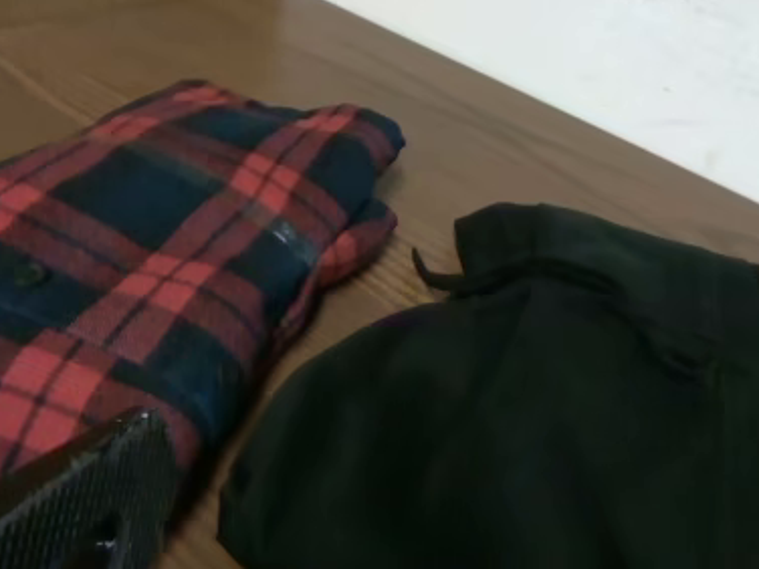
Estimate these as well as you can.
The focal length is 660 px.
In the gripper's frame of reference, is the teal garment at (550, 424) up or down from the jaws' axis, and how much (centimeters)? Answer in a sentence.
The TCP, moving up or down in gripper coordinates to center on the teal garment at (550, 424), needs to go 11.5 centimeters down.

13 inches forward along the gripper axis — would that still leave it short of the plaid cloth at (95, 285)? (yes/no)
no

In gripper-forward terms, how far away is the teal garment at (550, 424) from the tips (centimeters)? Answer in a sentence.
The fingertips would come level with the teal garment at (550, 424) after a forward move of 12.0 centimeters.

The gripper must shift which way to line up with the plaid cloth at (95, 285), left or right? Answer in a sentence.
To grasp the plaid cloth at (95, 285), the jaws have to slide left.

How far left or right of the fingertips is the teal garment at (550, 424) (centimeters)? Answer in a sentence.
Taken left-right from the claw, the teal garment at (550, 424) is located 3.2 centimeters right.

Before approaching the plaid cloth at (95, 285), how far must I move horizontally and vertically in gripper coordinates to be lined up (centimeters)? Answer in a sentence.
In the gripper frame, pointing the fingers straight at the plaid cloth at (95, 285) calls for a shift of 13.8 centimeters left and 6.0 centimeters down.

